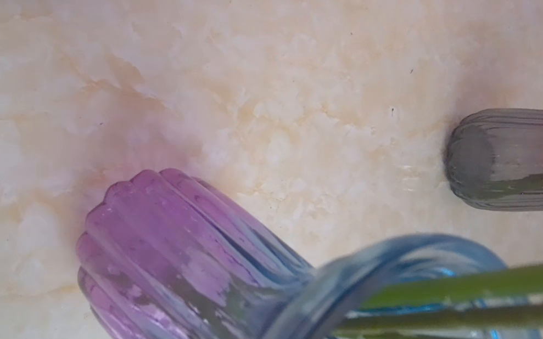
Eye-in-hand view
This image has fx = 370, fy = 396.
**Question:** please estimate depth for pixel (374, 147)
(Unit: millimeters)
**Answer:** Roughly 378 mm.

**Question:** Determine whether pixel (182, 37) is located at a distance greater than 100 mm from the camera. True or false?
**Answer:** true

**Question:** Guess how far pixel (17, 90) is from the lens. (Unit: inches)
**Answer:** 8.6 in, roughly.

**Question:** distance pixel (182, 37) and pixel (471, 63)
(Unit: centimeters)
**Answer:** I get 34.6 cm.

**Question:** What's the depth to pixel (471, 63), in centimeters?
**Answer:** 45.2 cm, roughly.

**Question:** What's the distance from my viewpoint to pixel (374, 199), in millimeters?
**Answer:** 381 mm.

